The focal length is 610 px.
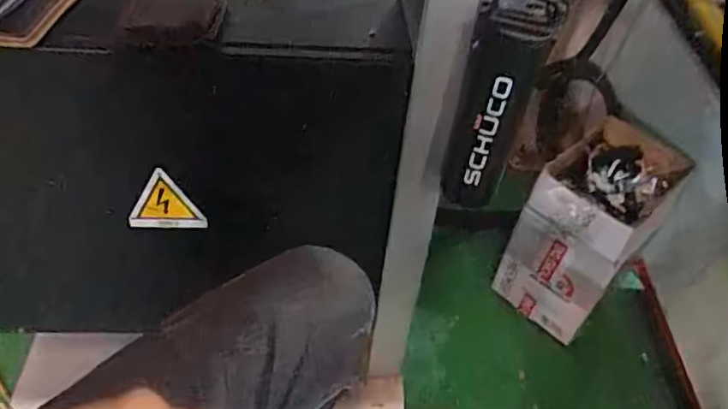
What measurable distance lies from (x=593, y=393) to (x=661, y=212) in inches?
16.37

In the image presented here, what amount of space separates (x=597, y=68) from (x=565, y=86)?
9.4 cm

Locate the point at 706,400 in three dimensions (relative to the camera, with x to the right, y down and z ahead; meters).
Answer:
(0.663, 0.381, 1.174)

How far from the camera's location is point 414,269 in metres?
0.988

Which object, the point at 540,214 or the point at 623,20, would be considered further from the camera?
the point at 623,20

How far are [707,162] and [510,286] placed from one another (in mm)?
476

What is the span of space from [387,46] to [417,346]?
0.995m

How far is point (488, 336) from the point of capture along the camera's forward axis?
1.404 metres

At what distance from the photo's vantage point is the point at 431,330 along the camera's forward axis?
1.492 meters

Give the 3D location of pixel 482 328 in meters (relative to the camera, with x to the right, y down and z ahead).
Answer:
(0.279, 0.293, 1.427)

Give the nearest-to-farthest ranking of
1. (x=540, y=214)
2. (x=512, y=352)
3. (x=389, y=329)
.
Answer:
(x=389, y=329), (x=540, y=214), (x=512, y=352)

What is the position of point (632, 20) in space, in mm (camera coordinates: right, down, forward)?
(647, -445, 1460)

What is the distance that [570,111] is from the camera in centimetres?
169.8

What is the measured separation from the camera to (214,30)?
651 millimetres

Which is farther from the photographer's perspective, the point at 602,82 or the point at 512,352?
the point at 602,82

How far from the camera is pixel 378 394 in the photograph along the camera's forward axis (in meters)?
1.094

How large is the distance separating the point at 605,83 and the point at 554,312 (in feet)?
2.233

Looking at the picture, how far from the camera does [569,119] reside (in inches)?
67.47

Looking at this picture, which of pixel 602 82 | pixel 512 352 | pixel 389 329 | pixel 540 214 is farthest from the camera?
pixel 602 82

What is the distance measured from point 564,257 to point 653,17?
676 millimetres

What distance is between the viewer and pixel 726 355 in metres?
1.173

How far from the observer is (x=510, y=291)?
1388mm
